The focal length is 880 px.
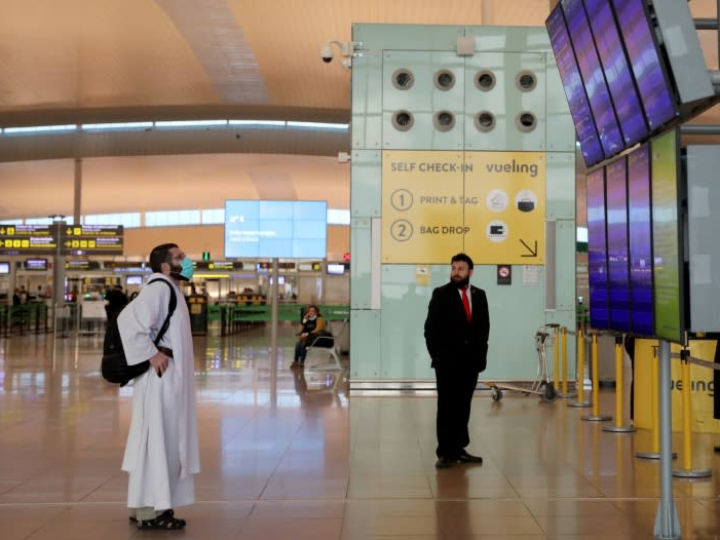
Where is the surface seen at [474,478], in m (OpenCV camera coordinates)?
(0.80, 1.47, 6.19)

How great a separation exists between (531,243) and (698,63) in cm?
796

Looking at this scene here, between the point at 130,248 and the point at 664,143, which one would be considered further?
the point at 130,248

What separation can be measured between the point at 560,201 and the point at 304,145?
17864 mm

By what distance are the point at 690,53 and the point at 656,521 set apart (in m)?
2.36

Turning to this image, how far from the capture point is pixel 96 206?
152 feet

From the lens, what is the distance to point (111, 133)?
92.9ft

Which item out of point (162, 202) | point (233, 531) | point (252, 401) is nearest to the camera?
point (233, 531)

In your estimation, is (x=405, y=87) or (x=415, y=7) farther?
(x=415, y=7)

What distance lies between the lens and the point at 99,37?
20.4 metres

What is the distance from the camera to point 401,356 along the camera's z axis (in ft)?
38.1

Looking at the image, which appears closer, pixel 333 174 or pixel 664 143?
pixel 664 143

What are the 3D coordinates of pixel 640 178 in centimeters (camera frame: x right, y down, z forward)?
(139, -46, 436)

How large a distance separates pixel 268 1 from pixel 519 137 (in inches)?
337

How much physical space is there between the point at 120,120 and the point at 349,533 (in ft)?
81.6

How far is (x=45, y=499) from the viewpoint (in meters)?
5.61

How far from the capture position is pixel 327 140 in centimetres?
2865

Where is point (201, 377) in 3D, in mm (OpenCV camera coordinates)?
(-2491, 1691, 13927)

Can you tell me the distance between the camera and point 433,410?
996 cm

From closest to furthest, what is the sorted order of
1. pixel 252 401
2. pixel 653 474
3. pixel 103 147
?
pixel 653 474 < pixel 252 401 < pixel 103 147

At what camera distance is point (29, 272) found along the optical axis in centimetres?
3737

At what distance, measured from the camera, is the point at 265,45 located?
2135 cm

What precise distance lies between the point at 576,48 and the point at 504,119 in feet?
22.9
